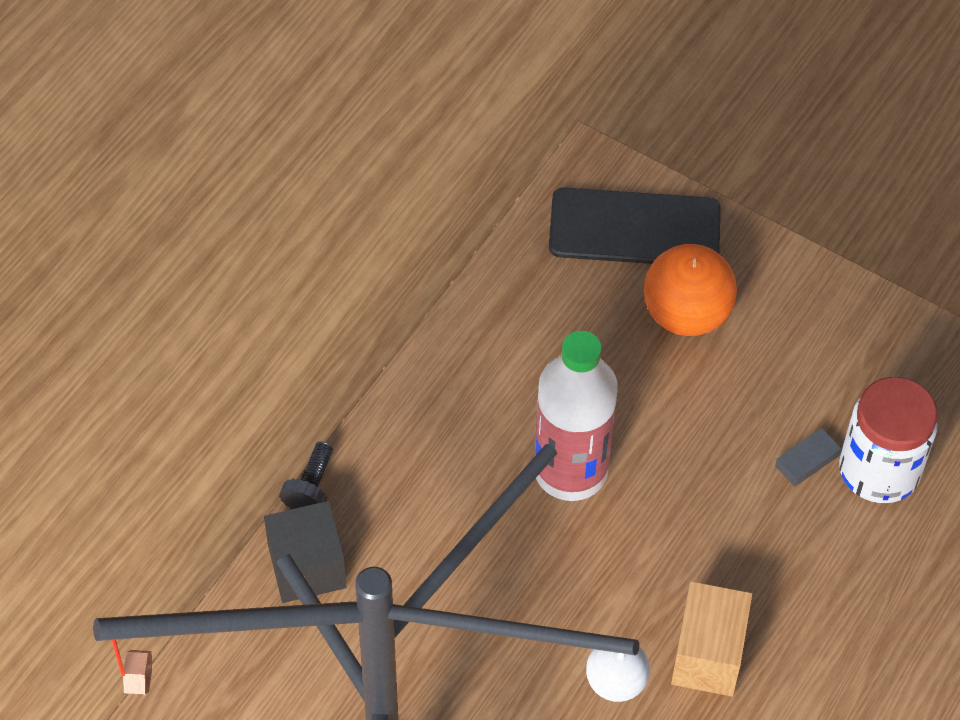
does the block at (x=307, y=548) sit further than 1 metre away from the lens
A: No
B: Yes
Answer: B
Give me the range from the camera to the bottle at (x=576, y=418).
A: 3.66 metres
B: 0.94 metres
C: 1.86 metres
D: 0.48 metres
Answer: C
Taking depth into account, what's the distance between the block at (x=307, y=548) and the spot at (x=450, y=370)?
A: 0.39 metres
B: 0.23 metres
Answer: B
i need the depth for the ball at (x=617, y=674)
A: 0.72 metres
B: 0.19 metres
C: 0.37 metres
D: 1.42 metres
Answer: D
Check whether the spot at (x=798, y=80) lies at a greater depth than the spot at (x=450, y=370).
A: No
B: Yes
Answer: B
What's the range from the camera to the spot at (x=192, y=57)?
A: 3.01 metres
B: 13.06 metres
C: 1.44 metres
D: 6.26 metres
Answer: A
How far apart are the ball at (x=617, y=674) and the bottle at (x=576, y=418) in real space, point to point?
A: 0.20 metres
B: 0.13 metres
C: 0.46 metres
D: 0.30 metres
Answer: C
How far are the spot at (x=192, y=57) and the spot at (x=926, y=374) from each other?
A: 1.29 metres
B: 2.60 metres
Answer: A
